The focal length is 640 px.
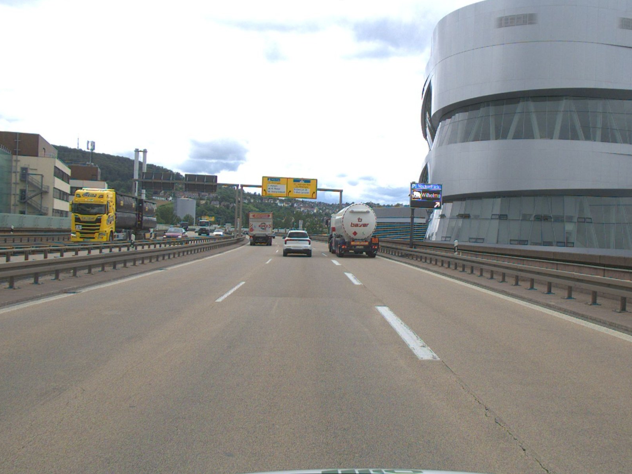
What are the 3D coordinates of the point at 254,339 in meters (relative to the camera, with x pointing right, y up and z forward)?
(-0.89, -1.41, 9.27)

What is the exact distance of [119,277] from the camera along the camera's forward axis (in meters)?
20.5

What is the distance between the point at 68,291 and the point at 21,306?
3.21 metres

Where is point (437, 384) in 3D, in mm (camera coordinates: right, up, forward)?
(1243, -1438, 6471)

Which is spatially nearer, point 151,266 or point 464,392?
point 464,392

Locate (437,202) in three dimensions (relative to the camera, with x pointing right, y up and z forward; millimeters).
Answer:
(7982, 2173, 41591)

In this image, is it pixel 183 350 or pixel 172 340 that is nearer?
pixel 183 350

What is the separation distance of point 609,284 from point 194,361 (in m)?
8.84

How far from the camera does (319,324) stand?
10871mm

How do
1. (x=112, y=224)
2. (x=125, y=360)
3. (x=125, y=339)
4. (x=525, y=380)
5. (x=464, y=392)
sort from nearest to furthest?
1. (x=464, y=392)
2. (x=525, y=380)
3. (x=125, y=360)
4. (x=125, y=339)
5. (x=112, y=224)

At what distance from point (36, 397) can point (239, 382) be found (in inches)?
74.4

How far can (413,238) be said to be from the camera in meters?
42.1

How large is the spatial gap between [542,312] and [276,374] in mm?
7575

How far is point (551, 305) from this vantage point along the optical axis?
543 inches

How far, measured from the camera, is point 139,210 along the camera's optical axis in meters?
55.3

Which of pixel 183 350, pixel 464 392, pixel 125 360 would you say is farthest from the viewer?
pixel 183 350

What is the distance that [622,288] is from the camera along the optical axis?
39.6 ft

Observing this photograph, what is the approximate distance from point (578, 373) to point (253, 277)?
50.5 ft

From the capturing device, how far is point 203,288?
17451 mm

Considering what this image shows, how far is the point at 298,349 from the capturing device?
853cm

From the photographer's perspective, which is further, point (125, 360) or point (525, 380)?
point (125, 360)

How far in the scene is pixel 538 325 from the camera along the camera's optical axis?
10802 mm

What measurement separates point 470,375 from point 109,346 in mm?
4727
